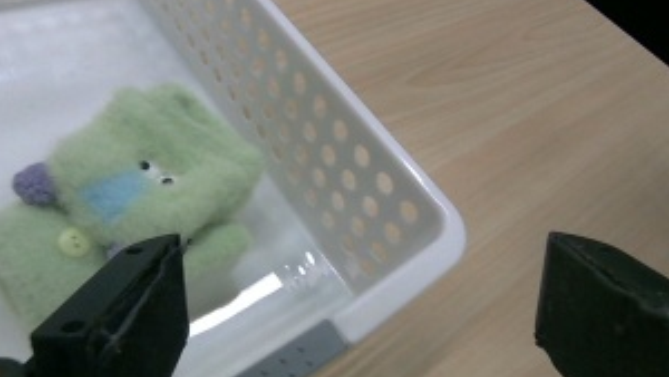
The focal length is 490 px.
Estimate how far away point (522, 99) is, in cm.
36.3
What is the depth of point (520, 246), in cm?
28.5
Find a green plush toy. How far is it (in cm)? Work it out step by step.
Pixel: (152, 175)
Edge pixels: (14, 306), (232, 132)
Size in the image = sqrt((232 - 14)^2 + (306 - 132)^2) = 279 px
True size ≈ 10.8 cm
Distance from the camera = focal length * true size / size in the image = 490 * 10.8 / 279 = 19.0 cm
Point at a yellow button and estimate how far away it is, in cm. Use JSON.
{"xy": [74, 242], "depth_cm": 17.6}
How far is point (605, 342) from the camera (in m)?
0.076
